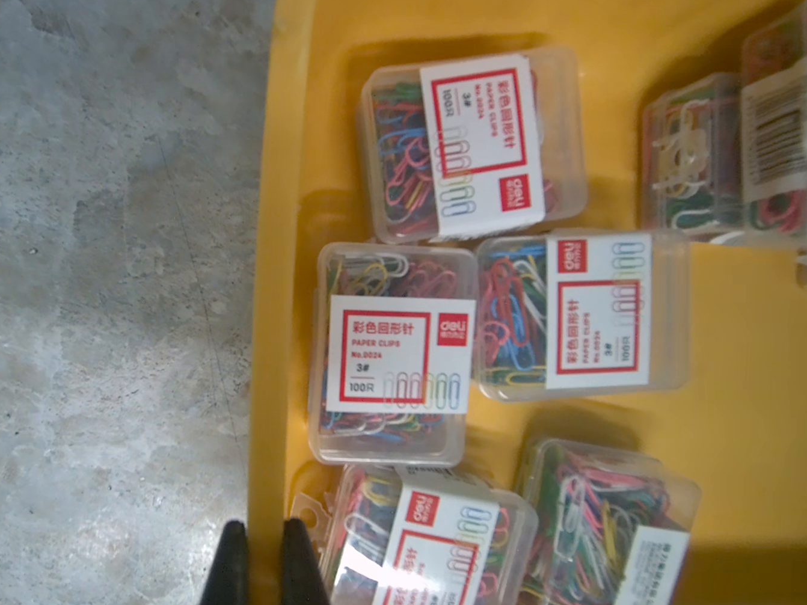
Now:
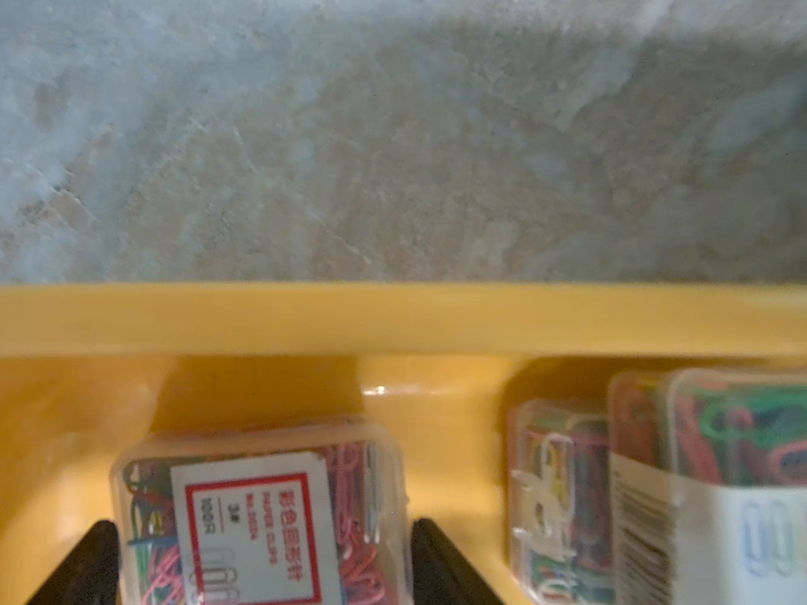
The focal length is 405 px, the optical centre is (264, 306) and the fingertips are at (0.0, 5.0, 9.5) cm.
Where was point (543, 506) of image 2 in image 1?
[681, 151]
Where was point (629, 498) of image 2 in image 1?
[763, 102]
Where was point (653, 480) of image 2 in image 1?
[786, 73]
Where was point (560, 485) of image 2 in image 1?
[697, 133]
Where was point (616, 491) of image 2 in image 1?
[748, 110]
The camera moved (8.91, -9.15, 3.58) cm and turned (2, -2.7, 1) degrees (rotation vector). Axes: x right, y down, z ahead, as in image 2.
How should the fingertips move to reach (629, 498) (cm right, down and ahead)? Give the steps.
Same point in image 1: (763, 102)
Lens distortion: small
Without the rotation = (763, 102) rotated by (-2, 2.7, -1) degrees = (800, 98)
Disparity in y = 98 - 498 = -400 px
Pixels from centre = 98 - 306 = -208 px
Depth = (focal length * move down - pixels from centre * move ahead) / disparity = (405 * (-9.15) - (-208) * 3.58) / (-400) = (-3705.75 - (-744.64)) / (-400) = -2961.11 / (-400) = 7.4 cm
Right of the camera ≈ 6.7 cm
Down from the camera ≈ 3.3 cm
Offset = (right, down, depth) - fingertips = (6.7, 3.3, 7.4) - (0.0, 5.0, 9.5) = (6.7, -1.7, -2.1) cm
Between the fingers? no
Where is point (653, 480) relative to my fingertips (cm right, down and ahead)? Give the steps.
Same point in image 1: (786, 73)
Lens distortion: small
Without the rotation = (786, 73) rotated by (-2, 2.7, -1) degrees = (824, 68)
Disparity in y = 68 - 480 = -412 px
Pixels from centre = 68 - 306 = -238 px
Depth = (focal length * move down - pixels from centre * move ahead) / disparity = (405 * (-9.15) - (-238) * 3.58) / (-412) = (-3705.75 - (-852.04)) / (-412) = -2853.71 / (-412) = 6.9 cm
Right of the camera ≈ 6.7 cm
Down from the camera ≈ 2.8 cm
Offset = (right, down, depth) - fingertips = (6.7, 2.8, 6.9) - (0.0, 5.0, 9.5) = (6.7, -2.2, -2.6) cm
Between the fingers? no
